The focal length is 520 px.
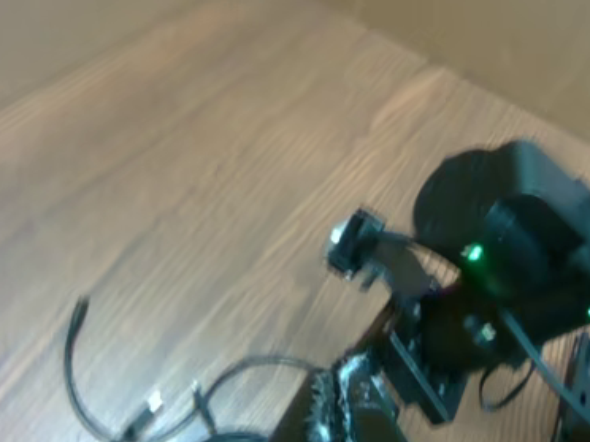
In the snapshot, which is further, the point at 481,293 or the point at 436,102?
the point at 436,102

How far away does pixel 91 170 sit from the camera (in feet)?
2.07

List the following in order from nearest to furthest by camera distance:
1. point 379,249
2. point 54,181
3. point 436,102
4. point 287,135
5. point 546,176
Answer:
point 546,176 → point 379,249 → point 54,181 → point 287,135 → point 436,102

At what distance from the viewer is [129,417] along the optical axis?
47.1 centimetres

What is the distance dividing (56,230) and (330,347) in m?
0.32

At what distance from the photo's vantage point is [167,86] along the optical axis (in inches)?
29.25

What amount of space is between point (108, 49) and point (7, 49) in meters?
0.16

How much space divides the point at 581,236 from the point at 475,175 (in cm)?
5.7

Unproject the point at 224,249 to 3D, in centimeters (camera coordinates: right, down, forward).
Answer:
(-7.8, 3.2, 59.4)

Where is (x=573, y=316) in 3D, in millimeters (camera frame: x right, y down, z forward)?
(148, 51, 261)

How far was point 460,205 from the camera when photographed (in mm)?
244

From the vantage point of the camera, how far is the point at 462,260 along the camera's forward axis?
0.802ft

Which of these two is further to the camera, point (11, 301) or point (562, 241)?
point (11, 301)

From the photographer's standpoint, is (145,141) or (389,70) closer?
(145,141)

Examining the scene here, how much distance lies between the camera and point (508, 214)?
0.753 feet

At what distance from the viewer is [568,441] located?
0.47 metres

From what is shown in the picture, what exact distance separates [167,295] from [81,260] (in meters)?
0.10

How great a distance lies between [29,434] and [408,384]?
13.25 inches

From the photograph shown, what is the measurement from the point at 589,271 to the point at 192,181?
0.49 metres

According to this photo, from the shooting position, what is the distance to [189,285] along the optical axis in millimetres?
559

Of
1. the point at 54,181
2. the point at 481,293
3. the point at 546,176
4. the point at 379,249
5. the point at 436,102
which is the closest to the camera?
the point at 546,176

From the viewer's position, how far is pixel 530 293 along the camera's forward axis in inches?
10.19

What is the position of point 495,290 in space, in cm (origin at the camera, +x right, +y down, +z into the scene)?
(10.5, 3.7, 26.1)
